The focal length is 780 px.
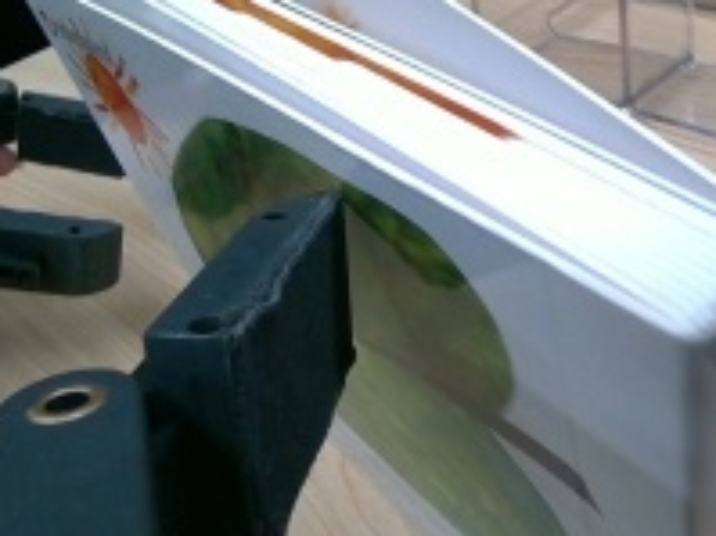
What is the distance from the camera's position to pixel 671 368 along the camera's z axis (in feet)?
0.228

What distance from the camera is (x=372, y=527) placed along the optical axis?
0.657ft

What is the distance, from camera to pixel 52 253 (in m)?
0.231

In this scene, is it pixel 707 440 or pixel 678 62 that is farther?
pixel 678 62

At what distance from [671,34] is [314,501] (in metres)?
0.225

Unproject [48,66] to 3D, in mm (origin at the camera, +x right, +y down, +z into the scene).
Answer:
(-177, -119, 496)

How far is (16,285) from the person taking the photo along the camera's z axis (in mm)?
238

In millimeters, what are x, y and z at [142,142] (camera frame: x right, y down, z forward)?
(-50, -30, 199)

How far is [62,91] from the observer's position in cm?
46.2

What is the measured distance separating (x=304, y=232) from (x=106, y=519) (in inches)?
1.57

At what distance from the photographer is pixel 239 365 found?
7.3cm

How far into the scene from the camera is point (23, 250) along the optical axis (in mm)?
231

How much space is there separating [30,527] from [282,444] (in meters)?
0.026

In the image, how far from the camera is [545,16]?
1.168ft

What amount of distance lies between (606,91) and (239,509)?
286 mm

